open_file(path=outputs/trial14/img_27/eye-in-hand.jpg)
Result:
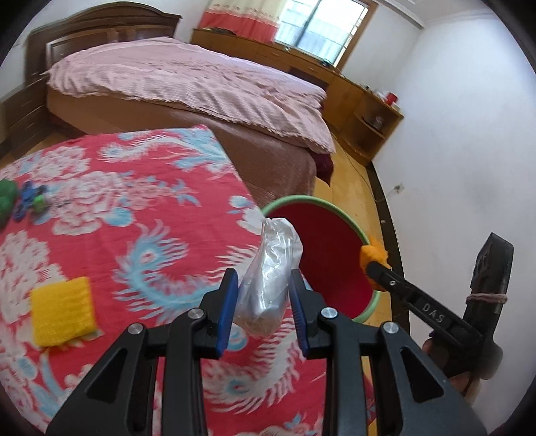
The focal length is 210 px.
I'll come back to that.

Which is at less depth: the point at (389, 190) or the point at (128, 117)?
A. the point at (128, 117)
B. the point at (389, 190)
A
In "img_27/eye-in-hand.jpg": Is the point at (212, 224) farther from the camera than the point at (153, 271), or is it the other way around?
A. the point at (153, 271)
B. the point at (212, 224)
B
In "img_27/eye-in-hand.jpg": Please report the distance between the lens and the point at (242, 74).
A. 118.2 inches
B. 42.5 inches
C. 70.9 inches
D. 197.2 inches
B
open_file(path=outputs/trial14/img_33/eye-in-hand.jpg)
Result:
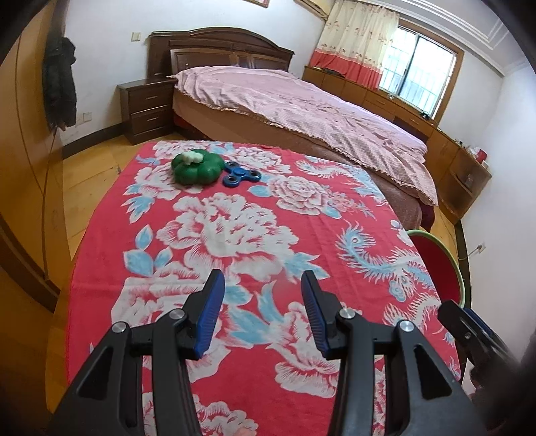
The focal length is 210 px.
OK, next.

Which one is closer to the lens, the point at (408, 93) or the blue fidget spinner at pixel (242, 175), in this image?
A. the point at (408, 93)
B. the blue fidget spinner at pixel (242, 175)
B
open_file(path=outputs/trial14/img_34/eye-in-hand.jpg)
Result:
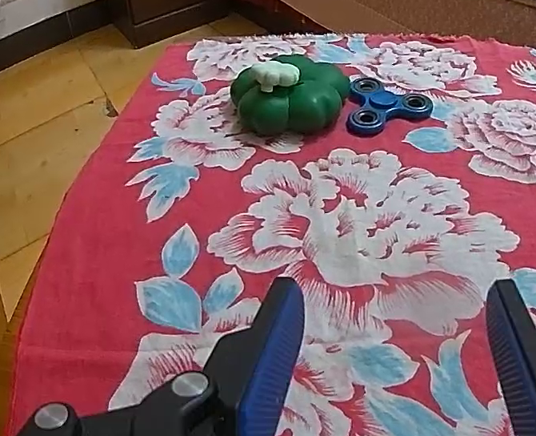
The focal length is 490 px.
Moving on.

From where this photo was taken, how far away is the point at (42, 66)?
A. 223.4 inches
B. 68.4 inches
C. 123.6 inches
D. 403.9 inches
B
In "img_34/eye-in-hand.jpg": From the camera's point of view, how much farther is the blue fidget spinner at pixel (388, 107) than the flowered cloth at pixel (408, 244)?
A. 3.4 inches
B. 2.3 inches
A
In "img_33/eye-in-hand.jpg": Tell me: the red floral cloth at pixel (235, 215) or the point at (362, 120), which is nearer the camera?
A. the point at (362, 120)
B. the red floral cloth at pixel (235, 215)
B
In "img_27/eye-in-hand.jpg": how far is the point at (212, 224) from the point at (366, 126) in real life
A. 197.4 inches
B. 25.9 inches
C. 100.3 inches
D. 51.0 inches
C
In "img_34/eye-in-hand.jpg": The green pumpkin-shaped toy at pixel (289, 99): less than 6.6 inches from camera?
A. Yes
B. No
B
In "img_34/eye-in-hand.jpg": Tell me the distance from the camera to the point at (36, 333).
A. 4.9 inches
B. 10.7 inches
B
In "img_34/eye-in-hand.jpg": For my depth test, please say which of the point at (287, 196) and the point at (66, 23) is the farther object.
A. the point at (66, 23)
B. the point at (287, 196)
A
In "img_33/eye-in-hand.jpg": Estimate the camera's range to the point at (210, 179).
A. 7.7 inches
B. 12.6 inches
B
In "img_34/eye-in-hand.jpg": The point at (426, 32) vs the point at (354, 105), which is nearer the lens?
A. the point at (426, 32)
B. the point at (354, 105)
B
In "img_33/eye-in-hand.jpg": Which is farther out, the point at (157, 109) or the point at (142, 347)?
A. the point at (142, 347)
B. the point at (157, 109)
B
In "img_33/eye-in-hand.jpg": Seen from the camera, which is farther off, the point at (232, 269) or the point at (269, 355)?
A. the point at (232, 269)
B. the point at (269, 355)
A
